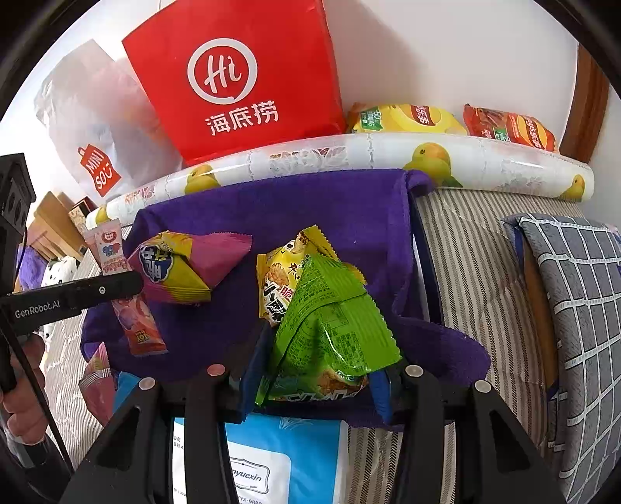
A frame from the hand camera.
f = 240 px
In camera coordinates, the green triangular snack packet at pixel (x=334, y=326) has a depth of 82mm.
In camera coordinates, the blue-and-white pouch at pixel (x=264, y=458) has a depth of 79mm.
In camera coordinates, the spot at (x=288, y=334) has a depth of 93mm.
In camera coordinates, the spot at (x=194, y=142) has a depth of 258mm.
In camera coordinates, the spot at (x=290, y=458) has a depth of 78mm.
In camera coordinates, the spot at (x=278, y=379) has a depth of 98mm.
